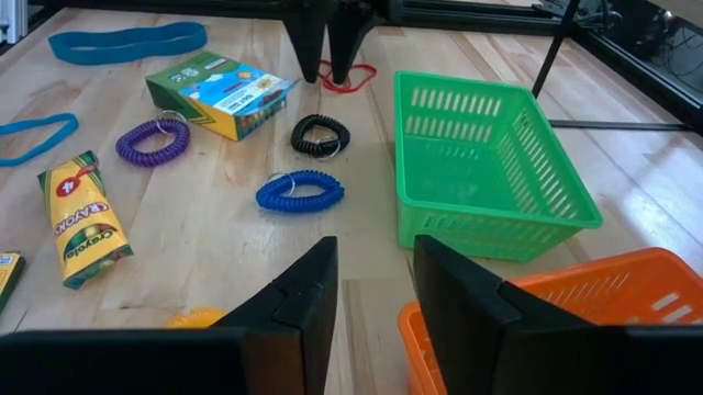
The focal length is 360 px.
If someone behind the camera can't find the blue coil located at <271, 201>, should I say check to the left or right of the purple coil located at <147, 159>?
Right
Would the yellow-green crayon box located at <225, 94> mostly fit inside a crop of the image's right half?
No
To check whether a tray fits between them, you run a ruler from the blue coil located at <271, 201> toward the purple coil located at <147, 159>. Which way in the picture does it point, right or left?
Left
